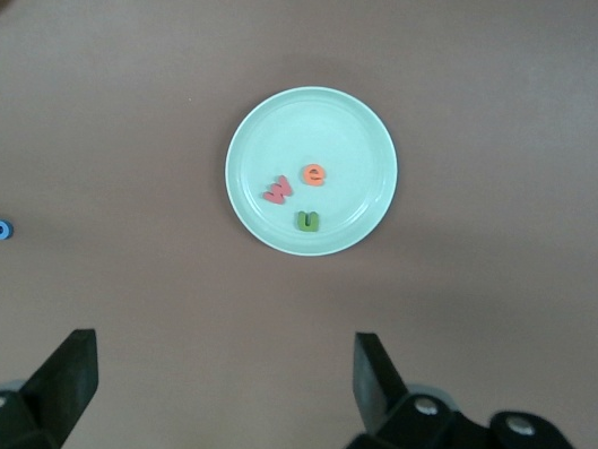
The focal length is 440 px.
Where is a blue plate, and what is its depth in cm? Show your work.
Location: (304, 127)
Edges: (226, 171), (396, 171)
Size in the image = 396 − 226 = 170 px
True size ≈ 19.6 cm
Distance from the camera = focal length × true size ÷ size in the image = 440 × 19.6 ÷ 170 = 50.7 cm
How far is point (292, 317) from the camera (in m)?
0.563
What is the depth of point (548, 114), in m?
0.506
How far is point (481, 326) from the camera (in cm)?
55.0
